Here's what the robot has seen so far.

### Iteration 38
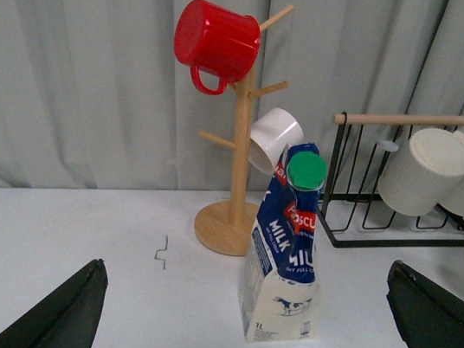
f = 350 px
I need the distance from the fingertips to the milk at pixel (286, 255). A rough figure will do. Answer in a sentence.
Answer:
The gap from the gripper tips to the milk at pixel (286, 255) is around 22 cm.

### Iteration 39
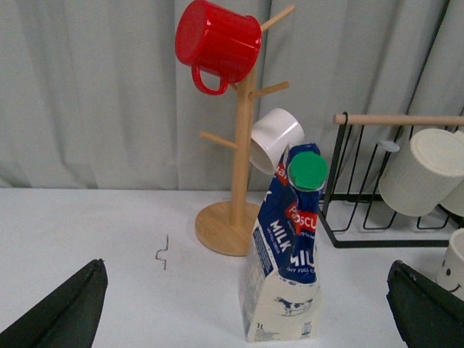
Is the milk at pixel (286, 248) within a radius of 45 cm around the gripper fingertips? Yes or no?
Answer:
Yes

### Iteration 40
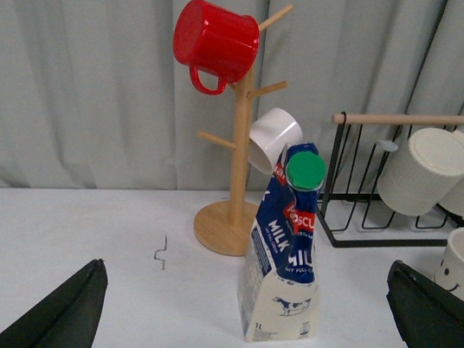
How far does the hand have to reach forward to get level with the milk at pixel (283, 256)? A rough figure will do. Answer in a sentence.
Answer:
Along the tool axis, the milk at pixel (283, 256) sits beyond the tool tip by 16 cm.

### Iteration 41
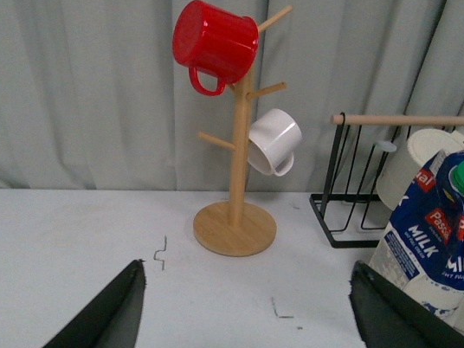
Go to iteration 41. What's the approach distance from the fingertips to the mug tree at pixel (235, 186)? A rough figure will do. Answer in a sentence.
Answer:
The approach depth from the fingertips to the mug tree at pixel (235, 186) is about 34 cm.
